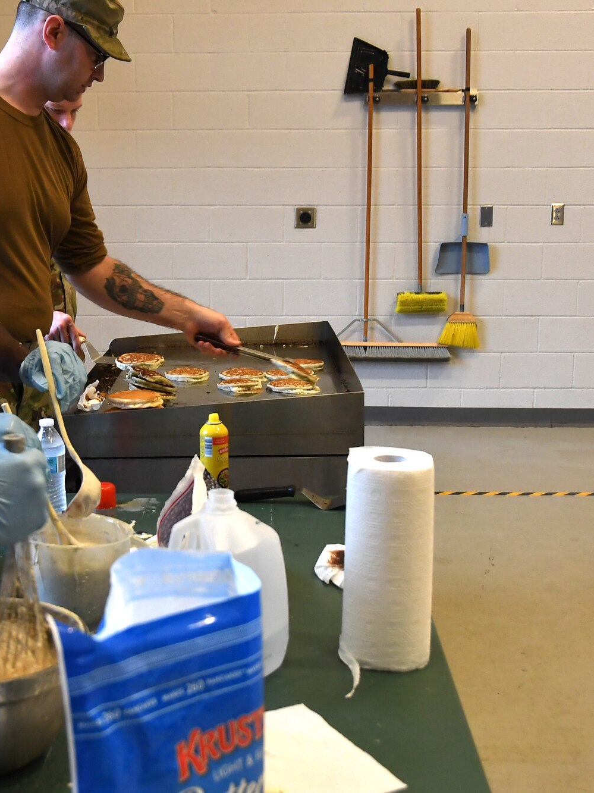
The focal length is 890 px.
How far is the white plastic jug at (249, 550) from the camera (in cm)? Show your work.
Opposite edges: (174, 524), (281, 664)
Real span: about 22.3 cm
Span in the image = sqrt((281 - 174)^2 + (664 - 524)^2) = 176 px
Distance = focal length * real span / span in the image = 890 * 22.3 / 176 = 112.8 cm
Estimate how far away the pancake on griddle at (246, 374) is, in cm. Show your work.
Opposite edges: (218, 373), (265, 376)
Real span: about 16.6 cm
Span in the image = sqrt((265 - 218)^2 + (376 - 373)^2) = 47 px
Distance = focal length * real span / span in the image = 890 * 16.6 / 47 = 314.3 cm
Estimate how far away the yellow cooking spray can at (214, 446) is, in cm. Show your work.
Opposite edges: (214, 412), (215, 488)
Real span: about 15.5 cm
Span in the image = sqrt((215 - 214)^2 + (488 - 412)^2) = 76 px
Distance = focal length * real span / span in the image = 890 * 15.5 / 76 = 181.5 cm
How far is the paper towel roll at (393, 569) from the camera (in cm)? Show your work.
Opposite edges: (360, 446), (354, 691)
Real span: about 32.5 cm
Span in the image = sqrt((360 - 354)^2 + (691 - 446)^2) = 245 px
Distance = focal length * real span / span in the image = 890 * 32.5 / 245 = 118.1 cm
